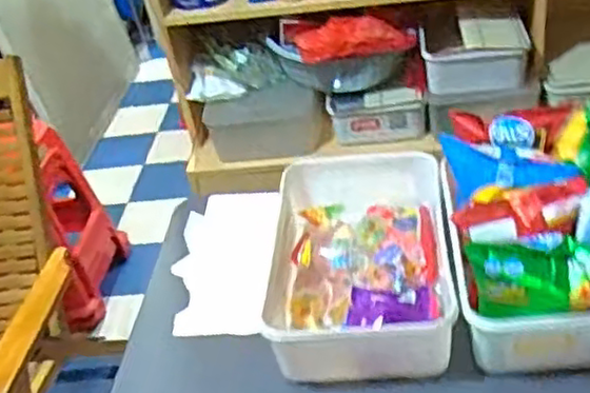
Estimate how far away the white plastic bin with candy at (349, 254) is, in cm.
91.4
